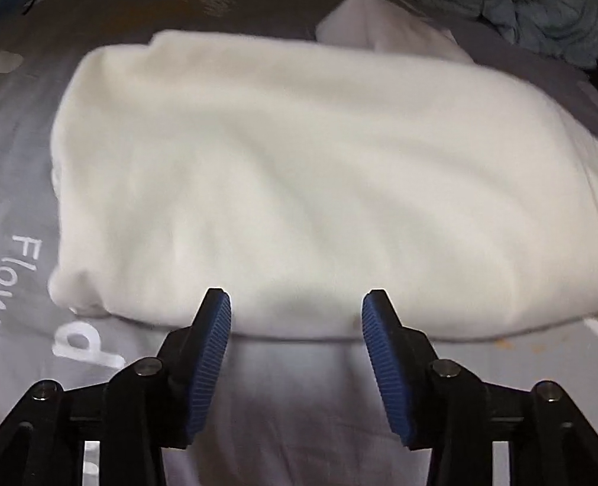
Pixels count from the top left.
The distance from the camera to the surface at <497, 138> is 0.174 meters.
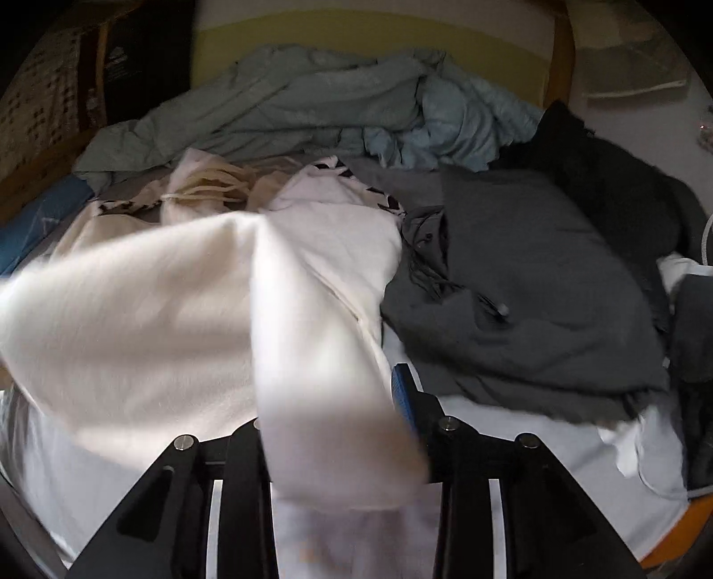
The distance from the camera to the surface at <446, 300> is 0.189 meters.
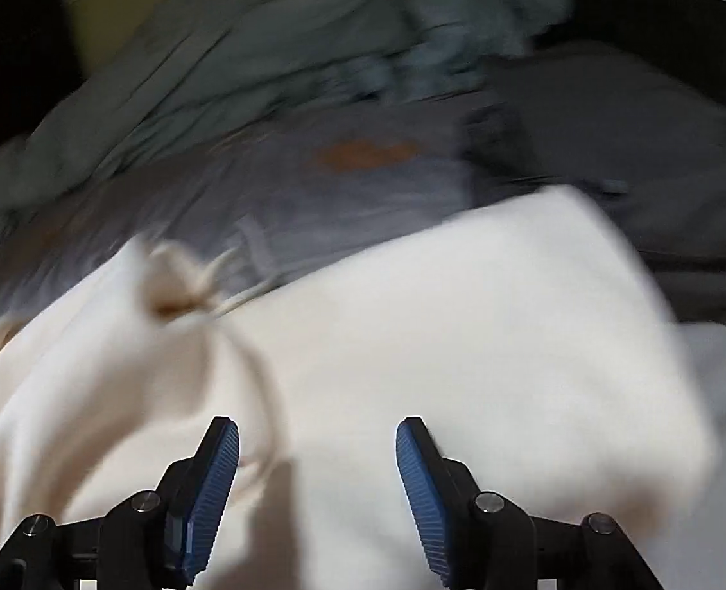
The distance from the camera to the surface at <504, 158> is 0.253 meters.
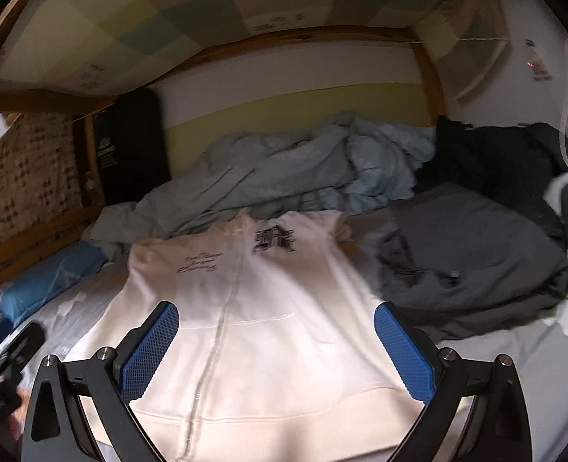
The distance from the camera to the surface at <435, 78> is 0.899 meters.
